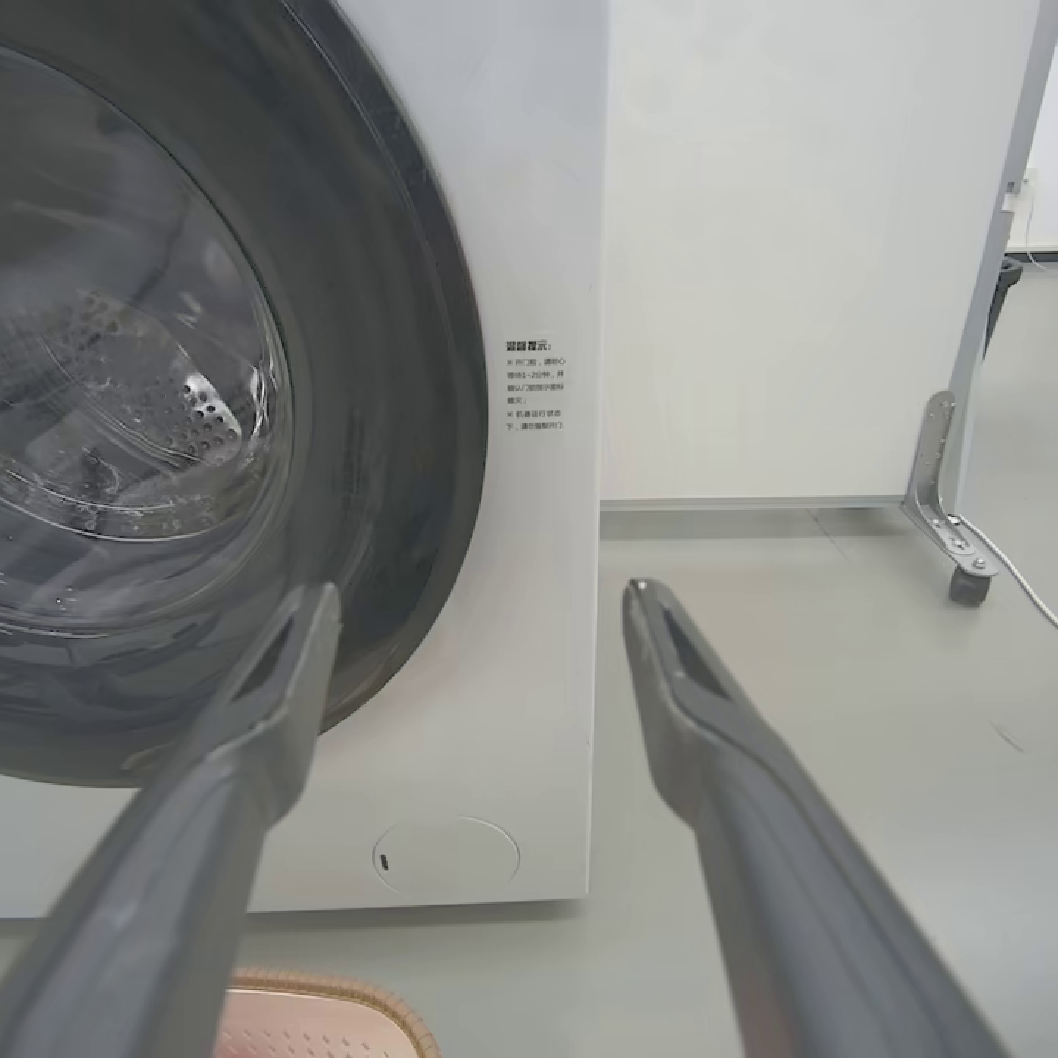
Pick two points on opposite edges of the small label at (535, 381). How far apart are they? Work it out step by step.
True span: about 4.5 cm
Endpoints: (535, 338), (535, 432)
Apparent span = 432 - 338 = 94 px
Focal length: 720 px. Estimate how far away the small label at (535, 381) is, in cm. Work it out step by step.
Depth = focal length * true span / apparent span = 720 * 4.5 / 94 = 34.5 cm
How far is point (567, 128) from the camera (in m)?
0.30
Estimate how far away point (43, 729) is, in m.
0.41
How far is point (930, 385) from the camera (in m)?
0.94
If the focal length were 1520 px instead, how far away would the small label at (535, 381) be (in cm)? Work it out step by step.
Depth = focal length * true span / apparent span = 1520 * 4.5 / 94 = 72.8 cm
